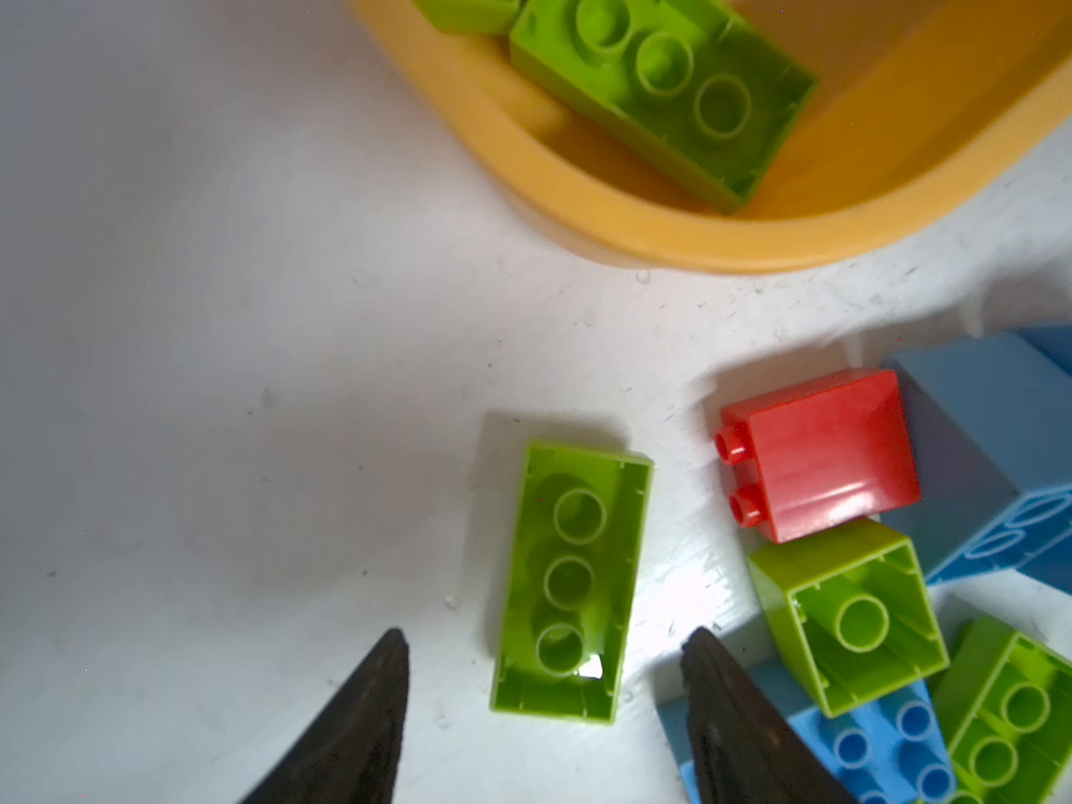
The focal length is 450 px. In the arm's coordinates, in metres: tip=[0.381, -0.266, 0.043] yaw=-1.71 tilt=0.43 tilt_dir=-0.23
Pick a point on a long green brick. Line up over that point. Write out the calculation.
Long green brick: at (580, 517)
Spot straight below the gripper: (538, 599)
Gap right in the picture: about 0.010 m
Gap up in the picture: about 0.021 m
Picture right, in the arm's axes = (cos(yaw), sin(yaw)) = (cos(-1.71), sin(-1.71)) = (-0.139, -0.990)
Picture up, in the arm's axes = (-sin(yaw), cos(yaw)) = (0.990, -0.139)
Move = gap right * picture right + gap up * picture up = 0.010 * (-0.139, -0.990) + 0.021 * (0.990, -0.139) = (0.019, -0.013) m
New position = tip + move = (0.381, -0.266) + (0.019, -0.013) = (0.400, -0.279) m
Length of the move = sqrt(0.019^2 + (-0.013)^2) = 0.023 m
Already lined up (within 0.02 m)? 0.023 >= 0.02, so no
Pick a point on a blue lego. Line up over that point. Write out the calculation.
Blue lego: at (1027, 456)
Spot straight below the gripper: (538, 599)
Gap right in the picture: about 0.099 m
Gap up in the picture: about 0.038 m
Picture right, in the arm's axes = (cos(yaw), sin(yaw)) = (cos(-1.71), sin(-1.71)) = (-0.139, -0.990)
Picture up, in the arm's axes = (-sin(yaw), cos(yaw)) = (0.990, -0.139)
Move = gap right * picture right + gap up * picture up = 0.099 * (-0.139, -0.990) + 0.038 * (0.990, -0.139) = (0.024, -0.103) m
New position = tip + move = (0.381, -0.266) + (0.024, -0.103) = (0.405, -0.369) m
Length of the move = sqrt(0.024^2 + (-0.103)^2) = 0.106 m
Already lined up (within 0.02 m)? 0.106 >= 0.02, so no
